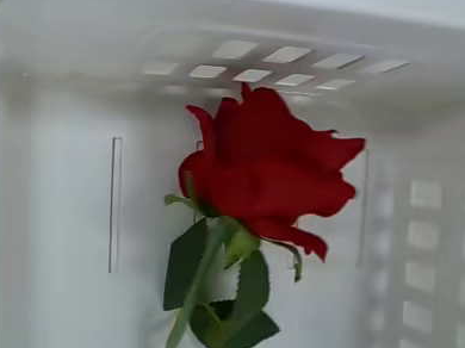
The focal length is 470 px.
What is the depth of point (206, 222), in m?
0.258
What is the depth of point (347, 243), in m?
0.290
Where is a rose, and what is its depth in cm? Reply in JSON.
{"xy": [258, 162], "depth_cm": 20.9}
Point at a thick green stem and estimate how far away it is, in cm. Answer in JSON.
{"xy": [216, 237], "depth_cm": 24.5}
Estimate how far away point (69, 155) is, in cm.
24.7
